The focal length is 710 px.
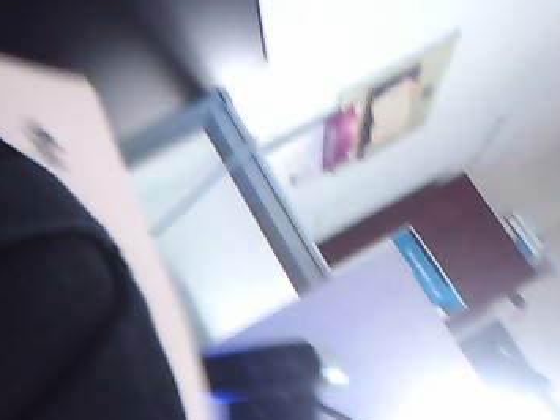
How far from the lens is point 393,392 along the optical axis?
69.0 cm

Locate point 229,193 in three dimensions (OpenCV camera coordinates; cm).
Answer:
(-6.1, -2.0, 86.8)

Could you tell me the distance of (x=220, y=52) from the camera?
0.660 m

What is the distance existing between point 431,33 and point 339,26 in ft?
0.809

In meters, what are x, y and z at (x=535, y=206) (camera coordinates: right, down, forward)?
(0.972, -0.017, 2.762)

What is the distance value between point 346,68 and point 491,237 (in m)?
1.214

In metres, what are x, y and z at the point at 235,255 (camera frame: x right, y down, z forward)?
(-0.053, 0.053, 0.852)

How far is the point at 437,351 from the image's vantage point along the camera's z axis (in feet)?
2.295

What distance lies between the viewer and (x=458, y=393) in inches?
27.14

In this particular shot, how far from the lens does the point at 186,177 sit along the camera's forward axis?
0.874m

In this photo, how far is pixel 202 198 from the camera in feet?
2.846

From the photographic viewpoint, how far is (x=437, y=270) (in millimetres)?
2098

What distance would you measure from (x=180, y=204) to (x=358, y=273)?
254 millimetres

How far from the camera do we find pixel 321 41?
3.341ft

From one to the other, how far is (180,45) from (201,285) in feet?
1.067

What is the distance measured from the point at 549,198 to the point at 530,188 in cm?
7.8

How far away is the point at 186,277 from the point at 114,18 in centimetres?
38.3

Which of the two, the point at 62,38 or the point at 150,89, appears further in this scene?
the point at 150,89

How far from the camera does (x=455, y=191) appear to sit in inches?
87.41
